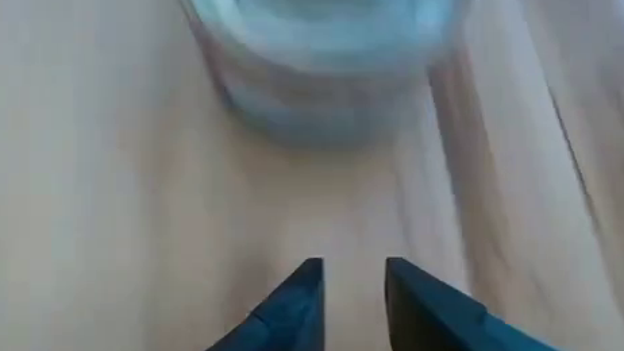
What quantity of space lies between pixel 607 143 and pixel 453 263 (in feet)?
0.244

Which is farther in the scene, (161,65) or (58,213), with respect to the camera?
(161,65)

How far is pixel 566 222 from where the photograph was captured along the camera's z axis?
138 mm

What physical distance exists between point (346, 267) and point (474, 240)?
0.041 m

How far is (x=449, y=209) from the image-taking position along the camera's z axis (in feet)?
0.455

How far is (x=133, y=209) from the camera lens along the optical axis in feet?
0.443

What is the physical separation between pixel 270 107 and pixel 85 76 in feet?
0.217

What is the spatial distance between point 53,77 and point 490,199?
15.4 centimetres

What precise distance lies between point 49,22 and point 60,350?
11.7 cm

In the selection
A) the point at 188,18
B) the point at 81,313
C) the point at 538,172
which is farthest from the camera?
the point at 188,18

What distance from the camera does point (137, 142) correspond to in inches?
5.71

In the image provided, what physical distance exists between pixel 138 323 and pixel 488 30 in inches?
6.31

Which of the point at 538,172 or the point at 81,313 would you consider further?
the point at 538,172

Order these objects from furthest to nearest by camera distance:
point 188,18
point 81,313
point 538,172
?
1. point 188,18
2. point 538,172
3. point 81,313

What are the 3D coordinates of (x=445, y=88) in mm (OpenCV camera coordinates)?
(48, -31, 159)

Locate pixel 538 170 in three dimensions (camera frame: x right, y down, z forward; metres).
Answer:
(0.076, -0.002, 0.146)

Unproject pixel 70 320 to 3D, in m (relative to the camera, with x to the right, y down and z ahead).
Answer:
(-0.067, 0.041, 0.120)

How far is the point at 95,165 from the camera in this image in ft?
0.462

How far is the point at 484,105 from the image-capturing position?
15.6 centimetres

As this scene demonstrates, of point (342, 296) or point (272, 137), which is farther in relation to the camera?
point (272, 137)

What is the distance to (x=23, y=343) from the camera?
0.117 m

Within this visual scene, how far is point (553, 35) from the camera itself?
0.562 ft

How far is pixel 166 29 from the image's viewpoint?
0.165m
